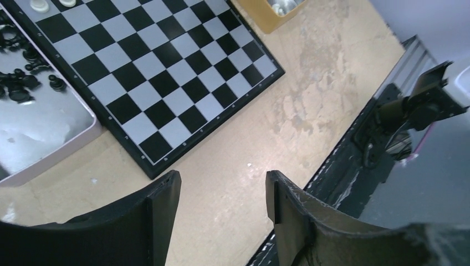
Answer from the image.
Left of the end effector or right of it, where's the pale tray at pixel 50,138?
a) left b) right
a)
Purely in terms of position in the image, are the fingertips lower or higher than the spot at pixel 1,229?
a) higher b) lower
a)
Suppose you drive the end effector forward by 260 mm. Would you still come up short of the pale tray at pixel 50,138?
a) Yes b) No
b)
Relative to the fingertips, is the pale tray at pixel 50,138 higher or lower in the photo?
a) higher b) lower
a)
